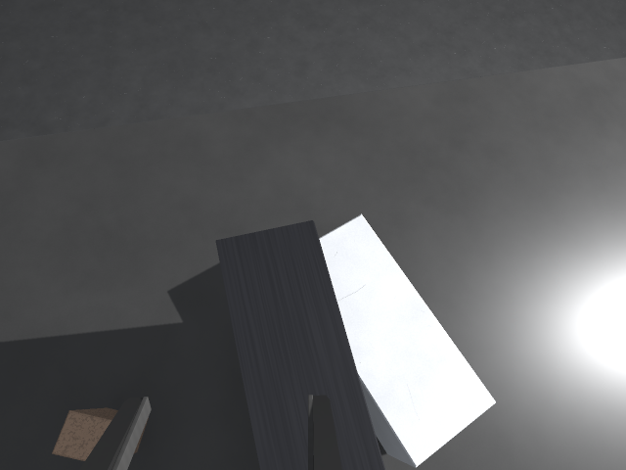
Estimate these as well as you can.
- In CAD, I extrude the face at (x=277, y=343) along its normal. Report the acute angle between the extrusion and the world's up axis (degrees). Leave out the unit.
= 0
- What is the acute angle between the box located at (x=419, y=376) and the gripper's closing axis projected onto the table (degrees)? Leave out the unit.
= 58
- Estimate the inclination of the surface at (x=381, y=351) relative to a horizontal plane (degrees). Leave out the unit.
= 0
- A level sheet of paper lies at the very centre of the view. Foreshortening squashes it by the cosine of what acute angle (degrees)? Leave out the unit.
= 22
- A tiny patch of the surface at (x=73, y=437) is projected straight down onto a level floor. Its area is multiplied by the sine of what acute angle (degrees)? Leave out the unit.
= 90
